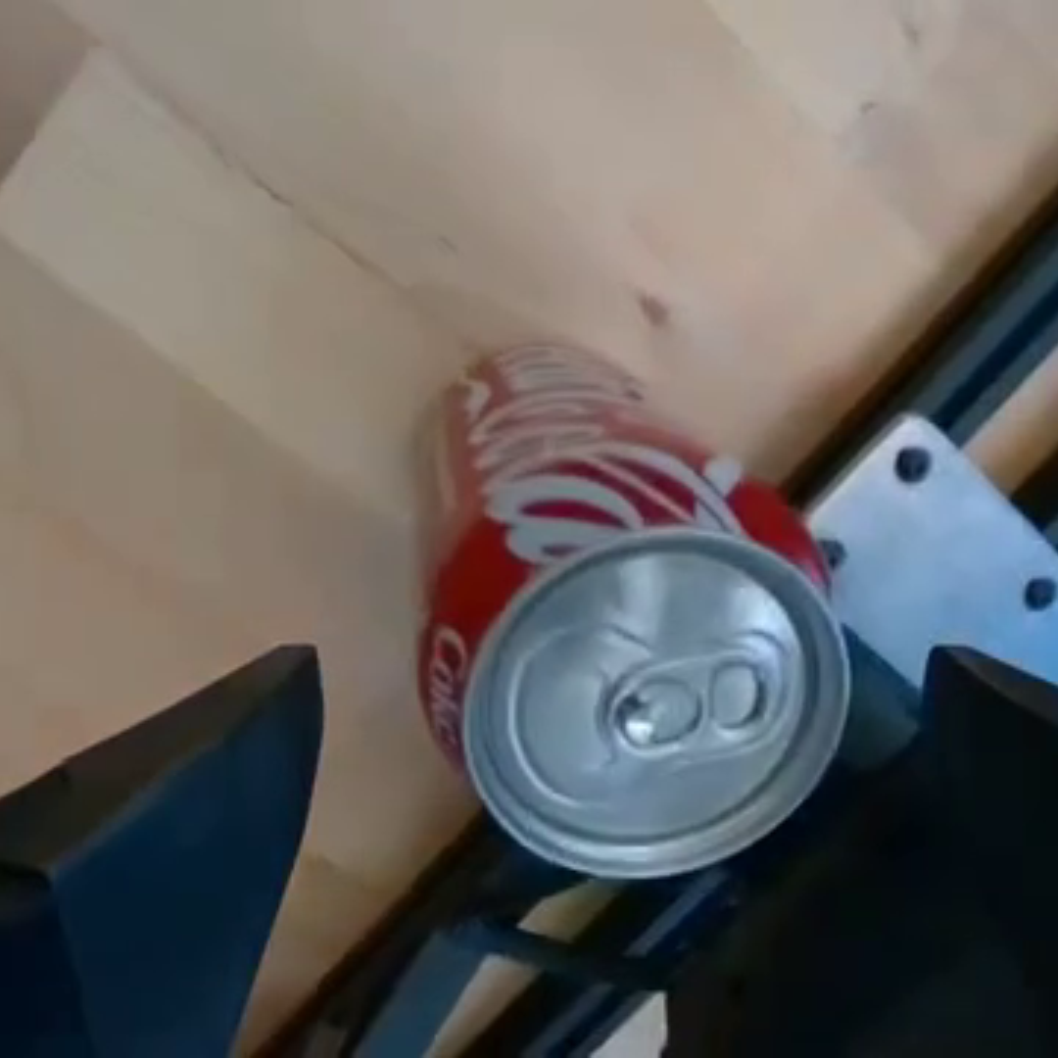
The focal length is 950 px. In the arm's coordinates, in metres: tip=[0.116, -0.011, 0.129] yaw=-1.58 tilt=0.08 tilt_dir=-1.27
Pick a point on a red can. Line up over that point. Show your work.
Red can: pixel (639, 692)
Going straight down, the gripper lands at: (621, 625)
Gap right in the picture ≈ 0.002 m
Gap up in the picture ≈ -0.010 m
Picture right, in the arm's axes = (cos(yaw), sin(yaw)) = (cos(-1.58), sin(-1.58)) = (-0.009, -1.000)
Picture up, in the arm's axes = (-sin(yaw), cos(yaw)) = (1.000, -0.009)
Move = gap right × picture right + gap up × picture up = 0.002 × (-0.009, -1.000) + (-0.010) × (1.000, -0.009) = (-0.010, -0.002) m
New position = tip + move = (0.116, -0.011) + (-0.010, -0.002) = (0.106, -0.013) m
Distance to move = √((-0.010)² + (-0.002)²) = 0.010 m
Lined up before the move (within 0.02 m)? 0.010 < 0.02, so yes
